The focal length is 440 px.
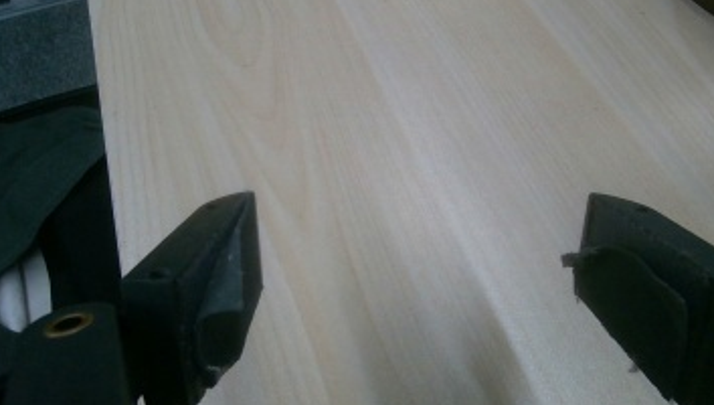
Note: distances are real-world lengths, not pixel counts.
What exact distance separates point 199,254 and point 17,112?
0.433 m

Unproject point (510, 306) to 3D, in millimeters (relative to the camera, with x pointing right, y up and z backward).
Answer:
(49, -33, -138)

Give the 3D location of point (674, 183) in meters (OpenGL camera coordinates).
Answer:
(0.115, 0.007, -0.153)

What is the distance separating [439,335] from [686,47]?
0.165 metres

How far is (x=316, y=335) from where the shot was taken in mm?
139

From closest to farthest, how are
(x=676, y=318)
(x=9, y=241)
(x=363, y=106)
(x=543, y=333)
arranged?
(x=676, y=318) → (x=543, y=333) → (x=363, y=106) → (x=9, y=241)

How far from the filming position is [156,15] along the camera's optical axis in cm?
20.7

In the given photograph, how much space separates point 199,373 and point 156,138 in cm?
12.8

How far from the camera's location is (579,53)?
0.598 ft

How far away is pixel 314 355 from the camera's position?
0.136 m

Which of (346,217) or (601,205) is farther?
(346,217)

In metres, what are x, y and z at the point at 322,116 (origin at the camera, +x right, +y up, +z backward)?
(-0.014, 0.034, -0.176)

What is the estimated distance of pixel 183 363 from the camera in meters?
0.068

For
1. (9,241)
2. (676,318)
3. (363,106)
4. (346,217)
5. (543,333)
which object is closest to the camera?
(676,318)

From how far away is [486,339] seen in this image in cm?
13.5

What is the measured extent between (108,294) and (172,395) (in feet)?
0.687

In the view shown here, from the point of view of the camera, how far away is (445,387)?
130mm

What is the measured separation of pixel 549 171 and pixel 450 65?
0.061 metres

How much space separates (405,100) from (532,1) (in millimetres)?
84

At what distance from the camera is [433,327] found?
0.137 meters

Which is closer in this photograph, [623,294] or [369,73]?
[623,294]

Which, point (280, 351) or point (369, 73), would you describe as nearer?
point (280, 351)

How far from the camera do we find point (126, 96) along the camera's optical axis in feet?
0.611
